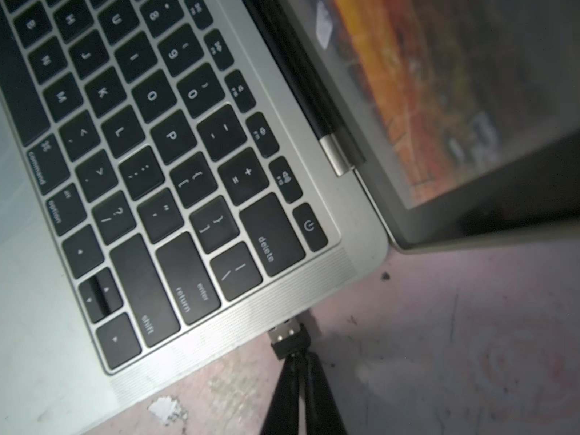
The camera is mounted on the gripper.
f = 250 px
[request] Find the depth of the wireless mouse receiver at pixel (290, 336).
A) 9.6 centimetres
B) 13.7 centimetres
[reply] A) 9.6 centimetres
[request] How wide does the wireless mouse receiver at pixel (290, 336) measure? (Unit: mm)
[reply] 15 millimetres
